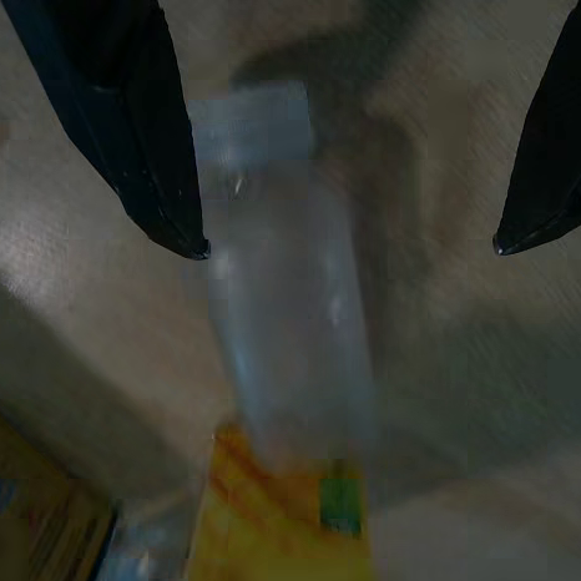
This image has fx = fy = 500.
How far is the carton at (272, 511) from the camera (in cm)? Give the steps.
Real size: about 6.4 cm
Edges: (200, 511), (365, 511)
Size in the image = 365 - 200 = 165 px
Depth = focal length * real size / size in the image = 500 * 6.4 / 165 = 19.4 cm
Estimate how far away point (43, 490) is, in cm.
21.7
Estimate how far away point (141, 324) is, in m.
0.200
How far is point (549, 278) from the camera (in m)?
0.194
